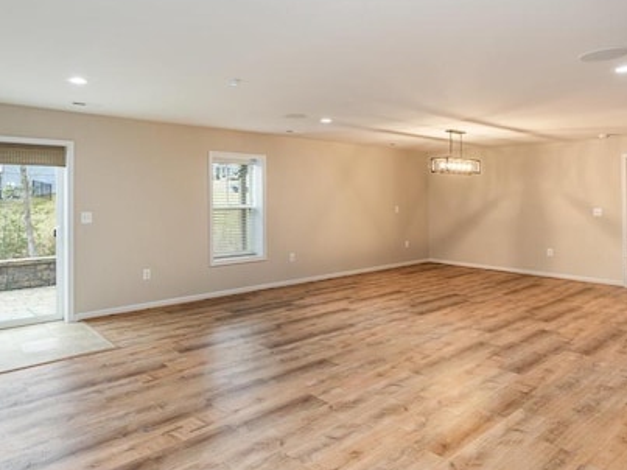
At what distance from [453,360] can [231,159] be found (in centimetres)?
409

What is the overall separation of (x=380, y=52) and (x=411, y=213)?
6761 mm

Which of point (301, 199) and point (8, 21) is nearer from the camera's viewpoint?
point (8, 21)

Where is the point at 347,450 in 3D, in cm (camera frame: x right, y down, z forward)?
(18, 121, 269)

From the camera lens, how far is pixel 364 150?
336 inches

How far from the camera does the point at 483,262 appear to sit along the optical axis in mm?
9271

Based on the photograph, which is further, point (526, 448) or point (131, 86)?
point (131, 86)

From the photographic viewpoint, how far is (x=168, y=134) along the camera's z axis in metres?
5.87

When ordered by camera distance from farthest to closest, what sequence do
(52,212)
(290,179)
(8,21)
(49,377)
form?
1. (290,179)
2. (52,212)
3. (49,377)
4. (8,21)

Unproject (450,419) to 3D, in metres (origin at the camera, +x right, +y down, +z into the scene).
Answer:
(0.87, 1.17, 3.09)

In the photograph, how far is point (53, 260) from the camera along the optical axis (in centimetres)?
520

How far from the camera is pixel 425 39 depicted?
2.86m

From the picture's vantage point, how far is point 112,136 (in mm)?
5379

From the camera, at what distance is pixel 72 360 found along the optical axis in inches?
158

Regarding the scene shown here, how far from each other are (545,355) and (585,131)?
403 cm

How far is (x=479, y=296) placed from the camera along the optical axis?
677cm

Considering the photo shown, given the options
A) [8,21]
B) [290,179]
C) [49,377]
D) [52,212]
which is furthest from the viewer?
[290,179]

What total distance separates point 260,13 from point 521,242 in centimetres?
761

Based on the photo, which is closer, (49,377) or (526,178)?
(49,377)

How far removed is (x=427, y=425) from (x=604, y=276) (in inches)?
246

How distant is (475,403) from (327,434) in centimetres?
112

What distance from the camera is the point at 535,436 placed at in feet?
9.52

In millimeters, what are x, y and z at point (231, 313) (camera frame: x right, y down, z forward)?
(-1014, 944, 5628)
